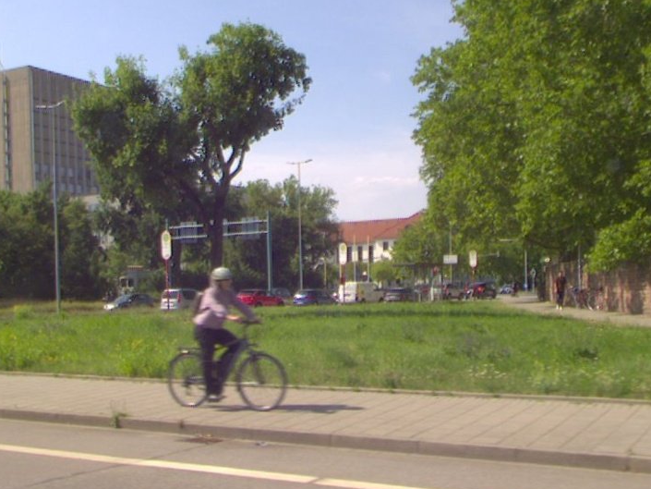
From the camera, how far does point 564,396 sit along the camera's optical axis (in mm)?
11416

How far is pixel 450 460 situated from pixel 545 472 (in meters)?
0.96

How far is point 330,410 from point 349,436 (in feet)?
5.51

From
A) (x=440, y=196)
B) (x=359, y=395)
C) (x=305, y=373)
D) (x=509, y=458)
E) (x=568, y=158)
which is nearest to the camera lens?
(x=509, y=458)

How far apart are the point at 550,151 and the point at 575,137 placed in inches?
49.8

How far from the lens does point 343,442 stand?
9.47 m

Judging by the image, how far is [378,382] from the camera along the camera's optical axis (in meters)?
12.9

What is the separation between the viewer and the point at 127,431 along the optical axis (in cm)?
1061

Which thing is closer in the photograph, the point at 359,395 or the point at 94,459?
the point at 94,459

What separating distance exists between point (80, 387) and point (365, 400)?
15.7 feet

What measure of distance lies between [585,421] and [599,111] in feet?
67.3

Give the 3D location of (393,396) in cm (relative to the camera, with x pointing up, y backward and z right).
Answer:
(-197, -1223, 91)

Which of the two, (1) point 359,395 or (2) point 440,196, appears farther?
(2) point 440,196

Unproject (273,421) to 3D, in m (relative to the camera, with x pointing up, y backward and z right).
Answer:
(-2.00, -10.55, -0.62)

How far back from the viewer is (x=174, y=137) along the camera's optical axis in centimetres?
3311

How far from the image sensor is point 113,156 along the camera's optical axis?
34.1 meters

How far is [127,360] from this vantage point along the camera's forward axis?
14.8m

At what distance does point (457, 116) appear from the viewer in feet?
138

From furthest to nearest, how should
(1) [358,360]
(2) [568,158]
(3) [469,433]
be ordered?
(2) [568,158] → (1) [358,360] → (3) [469,433]

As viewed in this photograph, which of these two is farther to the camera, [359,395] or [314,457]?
[359,395]

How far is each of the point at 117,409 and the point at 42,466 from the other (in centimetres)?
289

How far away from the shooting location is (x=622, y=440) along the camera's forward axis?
8.89 metres

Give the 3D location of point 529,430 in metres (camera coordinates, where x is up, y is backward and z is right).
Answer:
(-1.88, -9.55, 2.13)
